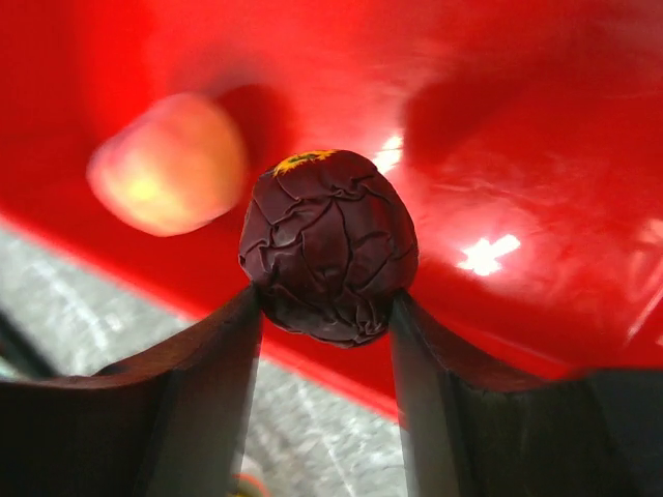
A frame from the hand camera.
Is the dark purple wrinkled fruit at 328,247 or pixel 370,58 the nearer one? The dark purple wrinkled fruit at 328,247
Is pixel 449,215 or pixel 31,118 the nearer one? Pixel 449,215
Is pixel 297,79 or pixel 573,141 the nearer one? Pixel 573,141
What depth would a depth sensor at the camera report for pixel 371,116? 0.223 metres
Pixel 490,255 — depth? 0.227 metres
